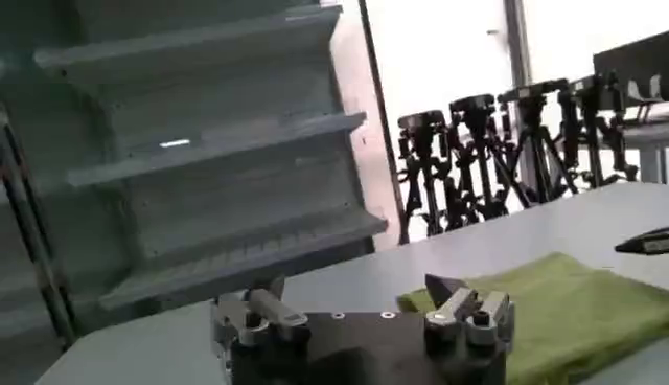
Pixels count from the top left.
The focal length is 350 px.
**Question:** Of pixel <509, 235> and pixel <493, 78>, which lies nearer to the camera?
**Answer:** pixel <509, 235>

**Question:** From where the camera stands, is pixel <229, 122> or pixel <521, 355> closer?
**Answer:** pixel <521, 355>

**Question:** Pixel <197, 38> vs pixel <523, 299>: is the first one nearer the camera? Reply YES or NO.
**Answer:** NO

